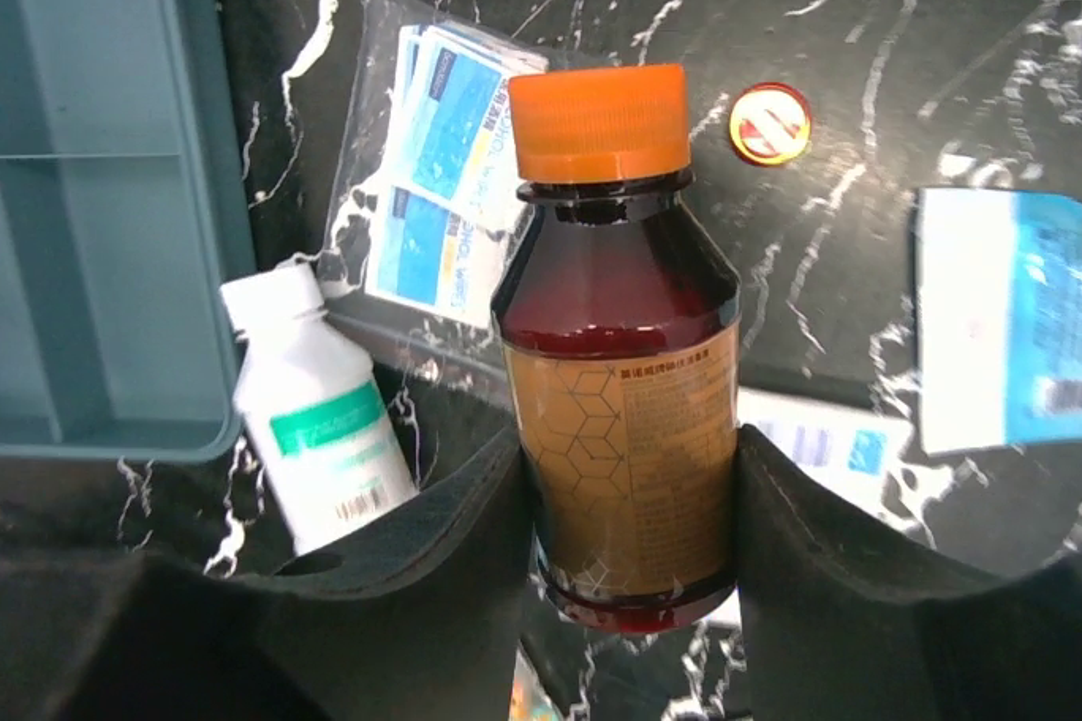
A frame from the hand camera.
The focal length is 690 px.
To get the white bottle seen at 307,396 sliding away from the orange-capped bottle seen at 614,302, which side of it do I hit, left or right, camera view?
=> Right.
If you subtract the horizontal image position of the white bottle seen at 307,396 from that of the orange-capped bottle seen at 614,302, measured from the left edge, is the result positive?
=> Yes.
